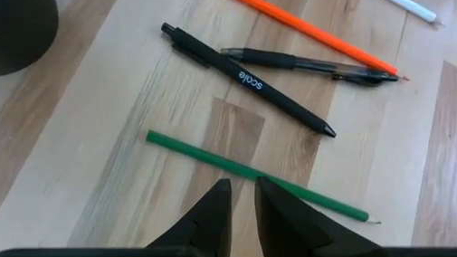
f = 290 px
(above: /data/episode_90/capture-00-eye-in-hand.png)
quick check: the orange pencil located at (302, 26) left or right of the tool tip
right
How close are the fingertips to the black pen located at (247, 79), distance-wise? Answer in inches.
4.6 inches
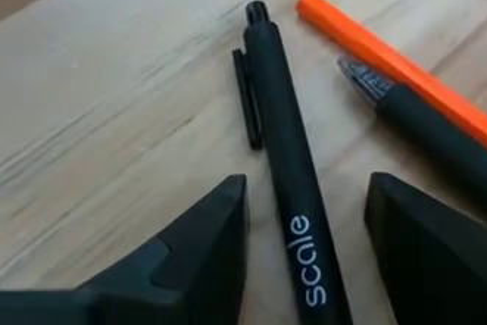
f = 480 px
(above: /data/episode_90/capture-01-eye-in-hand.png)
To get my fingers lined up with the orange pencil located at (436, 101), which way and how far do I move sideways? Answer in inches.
right 1.2 inches
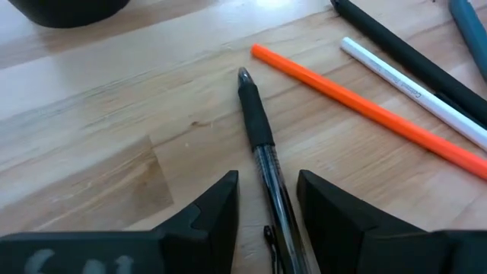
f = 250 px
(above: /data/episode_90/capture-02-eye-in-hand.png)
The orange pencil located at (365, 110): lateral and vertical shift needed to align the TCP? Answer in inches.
right 1.9 inches and up 1.1 inches
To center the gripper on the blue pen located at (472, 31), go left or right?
right
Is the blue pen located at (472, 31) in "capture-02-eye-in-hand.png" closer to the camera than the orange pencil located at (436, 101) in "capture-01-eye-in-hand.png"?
no
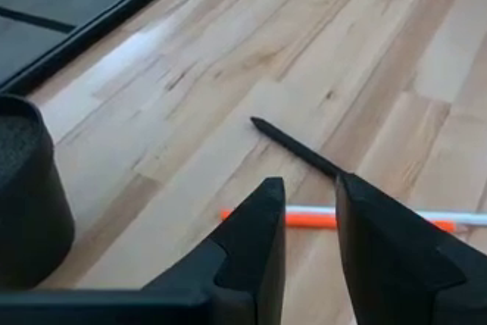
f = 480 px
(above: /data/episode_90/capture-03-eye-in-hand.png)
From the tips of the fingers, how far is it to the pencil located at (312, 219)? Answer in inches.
9.2 inches
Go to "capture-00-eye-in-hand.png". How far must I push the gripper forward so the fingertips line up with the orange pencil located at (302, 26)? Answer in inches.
5.9 inches
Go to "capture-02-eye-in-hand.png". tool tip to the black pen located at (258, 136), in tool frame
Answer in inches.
left 0.2 inches, up 0.7 inches and forward 0.3 inches
